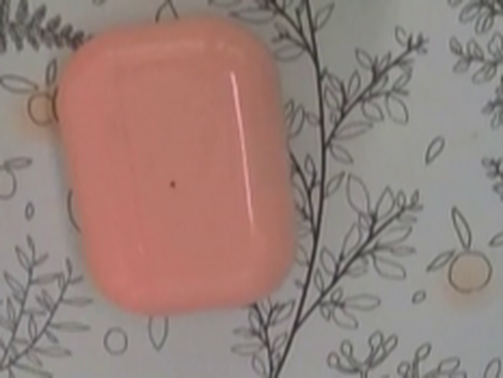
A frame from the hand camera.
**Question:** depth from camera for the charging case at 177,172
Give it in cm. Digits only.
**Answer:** 16.8

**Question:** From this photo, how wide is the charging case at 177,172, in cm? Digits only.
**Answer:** 4.5

